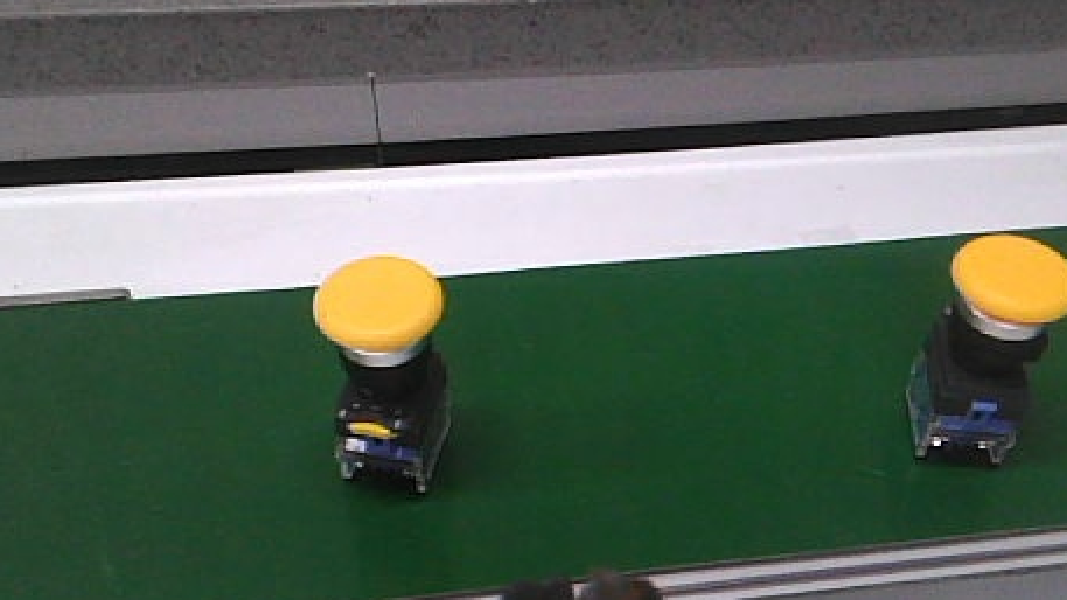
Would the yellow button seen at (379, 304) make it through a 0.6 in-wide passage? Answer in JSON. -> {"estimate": false}
